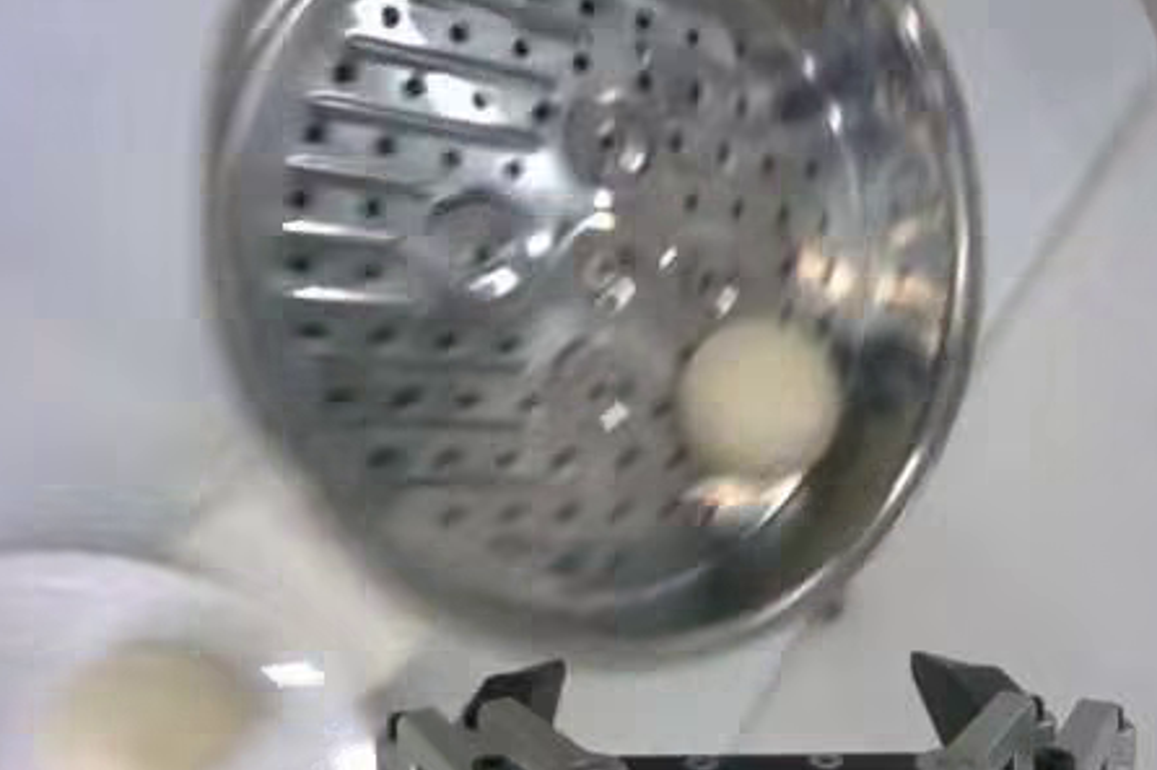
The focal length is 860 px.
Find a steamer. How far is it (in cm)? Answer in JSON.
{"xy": [465, 299], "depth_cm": 32.1}
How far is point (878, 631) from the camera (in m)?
0.580
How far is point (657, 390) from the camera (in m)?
0.360
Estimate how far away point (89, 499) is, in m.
0.386
